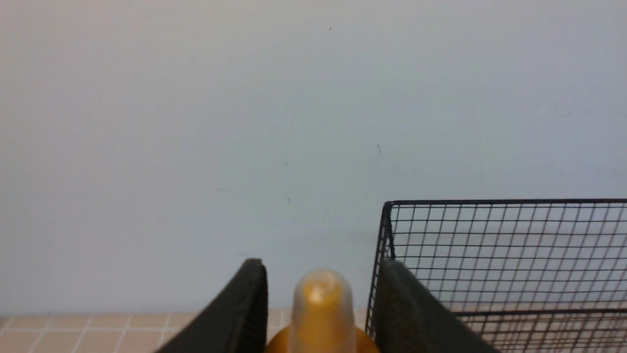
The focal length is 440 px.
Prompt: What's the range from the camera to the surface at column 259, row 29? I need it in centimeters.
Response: 39.3 cm

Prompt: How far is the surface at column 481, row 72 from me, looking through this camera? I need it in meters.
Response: 0.431 m

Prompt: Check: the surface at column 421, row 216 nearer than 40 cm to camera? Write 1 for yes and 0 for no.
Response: 0

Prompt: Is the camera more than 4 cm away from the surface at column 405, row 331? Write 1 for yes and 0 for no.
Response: 1

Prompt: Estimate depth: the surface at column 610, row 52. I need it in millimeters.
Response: 428 mm

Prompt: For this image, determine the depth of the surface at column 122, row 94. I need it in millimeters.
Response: 413 mm

